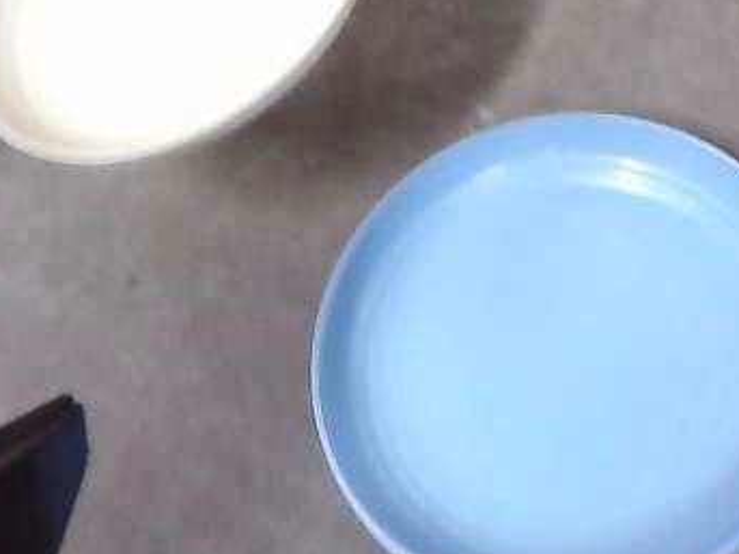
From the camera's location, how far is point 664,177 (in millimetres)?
397

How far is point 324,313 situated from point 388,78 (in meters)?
0.135

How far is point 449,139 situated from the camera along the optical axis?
0.452 m

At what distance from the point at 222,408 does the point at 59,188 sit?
0.543ft

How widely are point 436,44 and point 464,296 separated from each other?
0.467 ft

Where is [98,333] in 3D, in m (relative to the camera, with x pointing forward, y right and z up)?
(0.472, -0.127, -0.026)

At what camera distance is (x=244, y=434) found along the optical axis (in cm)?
42.5

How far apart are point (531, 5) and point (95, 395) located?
0.907ft

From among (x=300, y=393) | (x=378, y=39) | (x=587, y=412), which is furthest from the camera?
(x=378, y=39)

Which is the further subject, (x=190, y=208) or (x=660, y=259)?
(x=190, y=208)

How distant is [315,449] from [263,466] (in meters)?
0.023

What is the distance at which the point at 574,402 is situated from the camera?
0.380 m

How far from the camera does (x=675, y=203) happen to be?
0.395 m

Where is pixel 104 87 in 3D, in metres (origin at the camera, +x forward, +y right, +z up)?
(0.438, -0.118, 0.085)

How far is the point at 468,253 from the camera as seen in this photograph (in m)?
0.416

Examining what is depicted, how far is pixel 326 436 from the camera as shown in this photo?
1.276ft

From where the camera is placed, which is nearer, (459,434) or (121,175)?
(459,434)

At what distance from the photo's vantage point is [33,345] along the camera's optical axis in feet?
1.579

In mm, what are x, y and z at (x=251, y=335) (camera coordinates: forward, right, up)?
(443, -53, -26)

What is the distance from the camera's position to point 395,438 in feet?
1.298

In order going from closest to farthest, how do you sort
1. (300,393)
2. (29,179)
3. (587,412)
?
(587,412)
(300,393)
(29,179)

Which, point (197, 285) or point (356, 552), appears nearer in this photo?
point (356, 552)

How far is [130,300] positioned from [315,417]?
0.383ft
